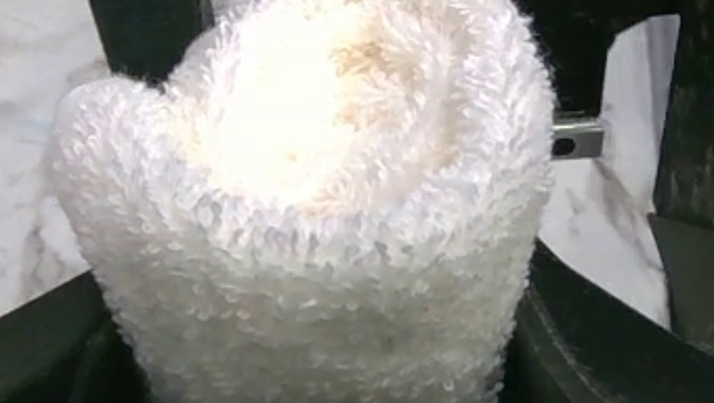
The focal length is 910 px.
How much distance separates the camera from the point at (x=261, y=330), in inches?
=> Somewhere near 3.3 in.
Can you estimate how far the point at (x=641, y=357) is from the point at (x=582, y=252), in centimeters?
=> approx 48.5 cm
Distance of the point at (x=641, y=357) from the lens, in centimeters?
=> It's 8.1 cm away.
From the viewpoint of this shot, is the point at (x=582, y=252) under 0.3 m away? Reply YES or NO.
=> NO
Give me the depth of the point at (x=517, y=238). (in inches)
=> The point at (x=517, y=238) sits about 3.5 in away.
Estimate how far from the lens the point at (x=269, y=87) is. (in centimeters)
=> The camera is 9.2 cm from the point at (x=269, y=87).
